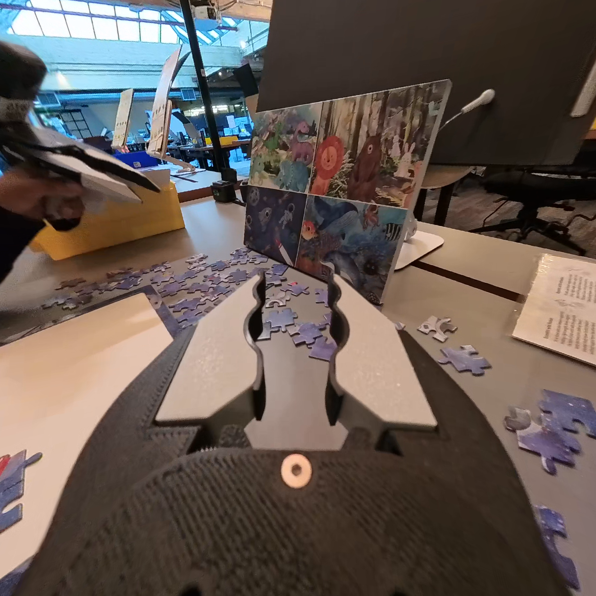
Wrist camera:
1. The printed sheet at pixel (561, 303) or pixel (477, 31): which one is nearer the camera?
pixel (477, 31)
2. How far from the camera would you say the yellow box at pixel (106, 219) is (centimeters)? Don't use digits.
fifty-two centimetres
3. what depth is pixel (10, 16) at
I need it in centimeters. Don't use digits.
four hundred fourteen centimetres
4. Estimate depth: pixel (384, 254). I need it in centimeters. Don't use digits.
twenty-nine centimetres
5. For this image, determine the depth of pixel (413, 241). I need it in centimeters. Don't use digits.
forty-four centimetres
